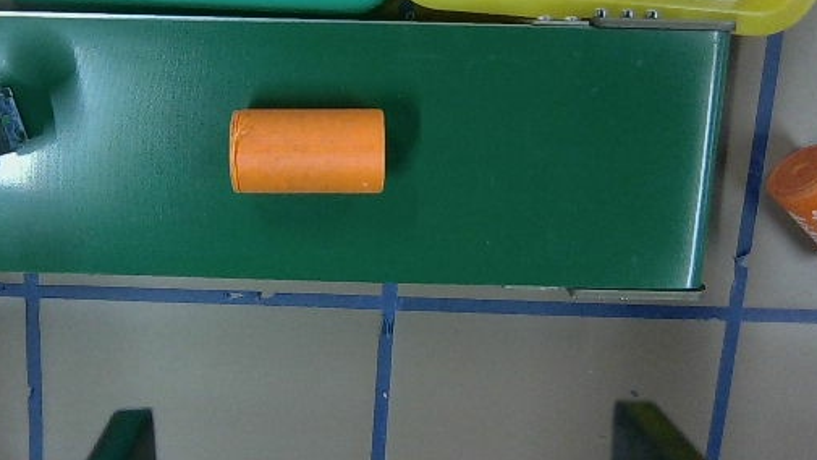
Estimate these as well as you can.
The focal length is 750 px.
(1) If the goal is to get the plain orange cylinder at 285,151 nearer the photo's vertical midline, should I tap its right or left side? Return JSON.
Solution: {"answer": "left"}
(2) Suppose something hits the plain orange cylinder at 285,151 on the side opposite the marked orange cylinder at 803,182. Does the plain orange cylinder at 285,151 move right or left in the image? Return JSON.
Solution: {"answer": "right"}
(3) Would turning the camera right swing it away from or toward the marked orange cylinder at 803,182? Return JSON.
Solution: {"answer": "toward"}
